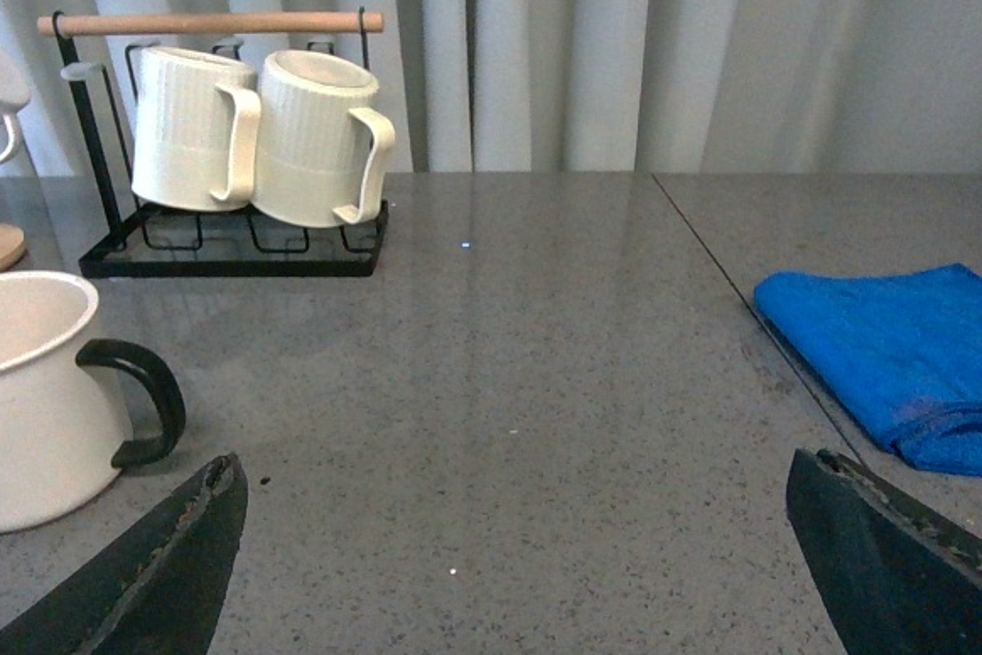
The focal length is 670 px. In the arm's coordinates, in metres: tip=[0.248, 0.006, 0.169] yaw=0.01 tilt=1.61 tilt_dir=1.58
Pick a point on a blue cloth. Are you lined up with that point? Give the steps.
Blue cloth: at (888, 350)
Going straight down, the gripper lands: below the image
Offset right in the image ≈ 0.235 m
Offset up in the image ≈ 0.244 m
Image right, in the arm's axes = (cos(yaw), sin(yaw)) = (cos(0.01), sin(0.01)) = (1.000, 0.010)
Image up, in the arm's axes = (-sin(yaw), cos(yaw)) = (-0.010, 1.000)
Move = offset right × image right + offset up × image up = 0.235 × (1.000, 0.010) + 0.244 × (-0.010, 1.000) = (0.233, 0.246) m
Goal = tip + move = (0.248, 0.006) + (0.233, 0.246) = (0.481, 0.252) m
Length of the move = √(0.233² + 0.246²) = 0.339 m
Lined up (within 0.02 m)? 0.339 ≥ 0.02, so no
